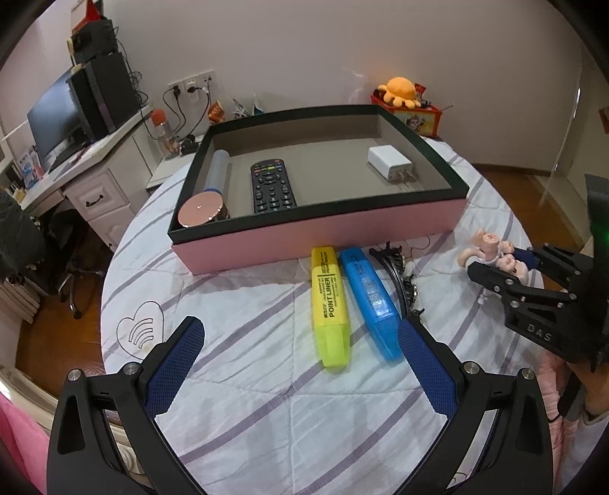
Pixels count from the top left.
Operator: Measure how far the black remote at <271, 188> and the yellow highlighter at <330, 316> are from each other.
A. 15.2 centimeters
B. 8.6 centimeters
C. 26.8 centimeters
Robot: A
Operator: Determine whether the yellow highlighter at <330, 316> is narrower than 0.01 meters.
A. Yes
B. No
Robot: B
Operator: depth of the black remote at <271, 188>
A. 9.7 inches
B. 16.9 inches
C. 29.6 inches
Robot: A
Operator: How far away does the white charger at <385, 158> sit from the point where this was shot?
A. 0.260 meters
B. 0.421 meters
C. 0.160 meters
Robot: A
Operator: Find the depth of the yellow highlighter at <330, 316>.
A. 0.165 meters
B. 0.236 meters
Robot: A
